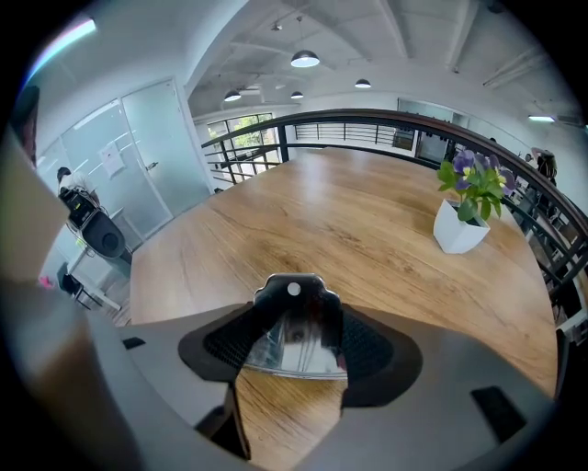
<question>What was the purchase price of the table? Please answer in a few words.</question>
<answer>Cannot be determined from the photo.</answer>
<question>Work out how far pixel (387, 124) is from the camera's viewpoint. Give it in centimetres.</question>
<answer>54.6cm</answer>
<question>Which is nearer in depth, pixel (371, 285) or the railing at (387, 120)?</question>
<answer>Pixel (371, 285)</answer>
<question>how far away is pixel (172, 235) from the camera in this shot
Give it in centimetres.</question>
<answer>28.0cm</answer>
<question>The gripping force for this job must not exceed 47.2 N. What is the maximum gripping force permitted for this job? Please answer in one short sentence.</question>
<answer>The maximum permitted gripping force is 47.2 N.</answer>
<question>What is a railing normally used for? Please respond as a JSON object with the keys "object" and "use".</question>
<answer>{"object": "railing", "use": "preventing people from falling over an edge"}</answer>
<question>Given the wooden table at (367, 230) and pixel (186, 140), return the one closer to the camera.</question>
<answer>The wooden table at (367, 230)</answer>
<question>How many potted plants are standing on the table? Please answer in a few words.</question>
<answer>One potted plant.</answer>
